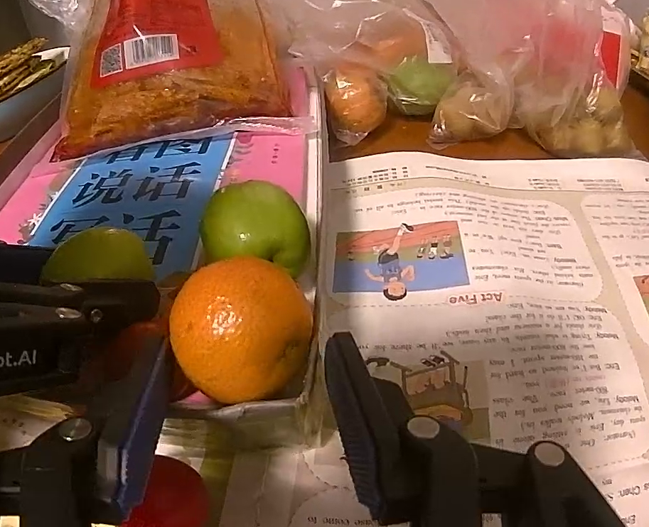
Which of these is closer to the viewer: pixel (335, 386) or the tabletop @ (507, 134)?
Pixel (335, 386).
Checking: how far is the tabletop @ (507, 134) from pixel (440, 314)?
0.166 m.
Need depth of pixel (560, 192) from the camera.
0.229 m.
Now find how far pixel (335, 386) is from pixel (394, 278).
0.098 m.
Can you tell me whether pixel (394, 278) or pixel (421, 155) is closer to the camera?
Pixel (394, 278).
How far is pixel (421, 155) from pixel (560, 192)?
0.089 m.
